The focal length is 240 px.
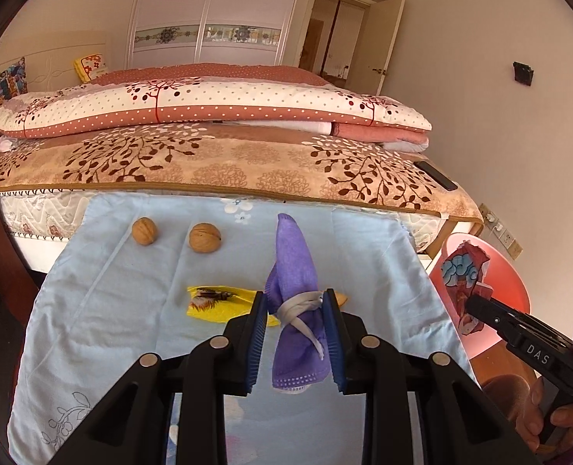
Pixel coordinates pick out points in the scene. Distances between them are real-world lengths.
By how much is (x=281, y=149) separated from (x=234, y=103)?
195 millimetres

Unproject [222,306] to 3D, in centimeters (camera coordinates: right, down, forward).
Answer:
(-5.8, 6.6, 20.4)

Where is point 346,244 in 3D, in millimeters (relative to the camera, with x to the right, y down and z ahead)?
(86, 17, 337)

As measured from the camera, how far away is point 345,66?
2868 millimetres

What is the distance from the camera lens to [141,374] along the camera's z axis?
0.186 ft

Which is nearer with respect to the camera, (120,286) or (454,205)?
(120,286)

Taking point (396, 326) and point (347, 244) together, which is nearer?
point (396, 326)

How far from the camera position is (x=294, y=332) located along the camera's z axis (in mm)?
111

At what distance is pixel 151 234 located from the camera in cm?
26.1

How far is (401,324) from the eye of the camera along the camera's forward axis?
0.799ft

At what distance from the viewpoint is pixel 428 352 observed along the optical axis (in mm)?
213

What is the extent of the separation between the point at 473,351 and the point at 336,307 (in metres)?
0.361

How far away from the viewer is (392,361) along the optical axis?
6.4 centimetres

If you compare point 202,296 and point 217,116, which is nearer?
point 202,296

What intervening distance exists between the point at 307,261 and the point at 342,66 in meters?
3.795

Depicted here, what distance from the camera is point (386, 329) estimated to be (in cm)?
23.5

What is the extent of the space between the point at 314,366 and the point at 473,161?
175.7 cm

